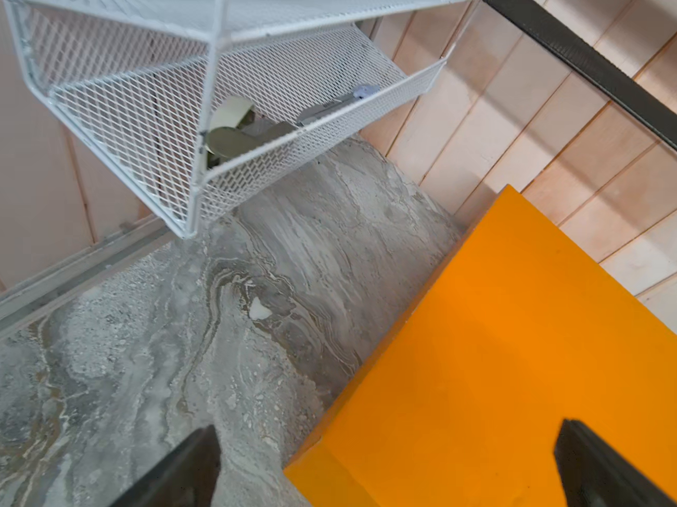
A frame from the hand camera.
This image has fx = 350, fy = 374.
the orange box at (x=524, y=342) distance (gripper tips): 8 inches.
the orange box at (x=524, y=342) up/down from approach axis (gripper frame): 4 inches down.
